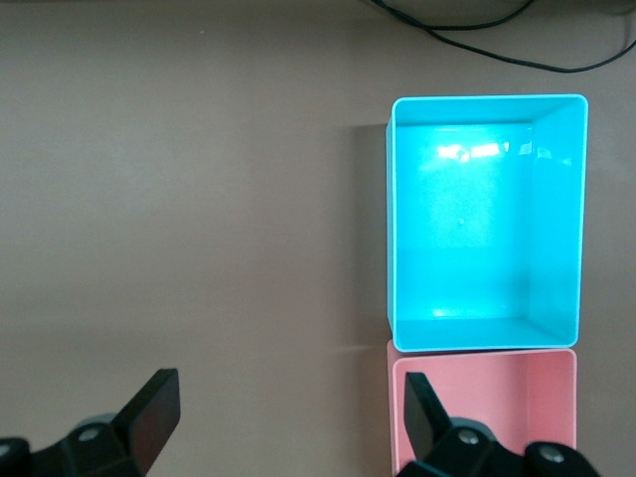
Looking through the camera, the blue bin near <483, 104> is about 0.485 m away.
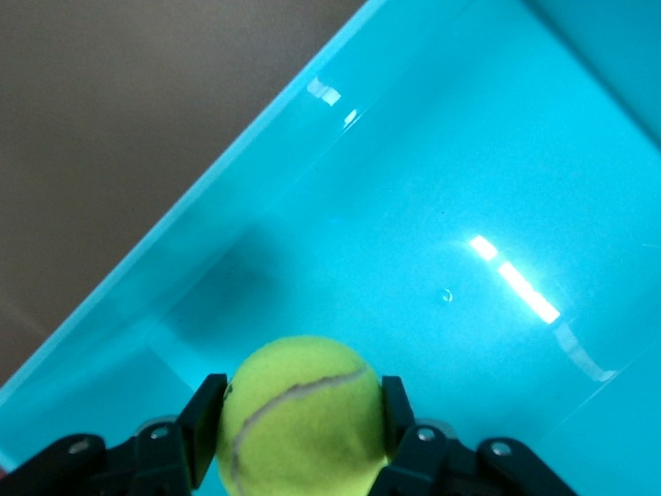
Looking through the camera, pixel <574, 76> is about 0.224 m away.
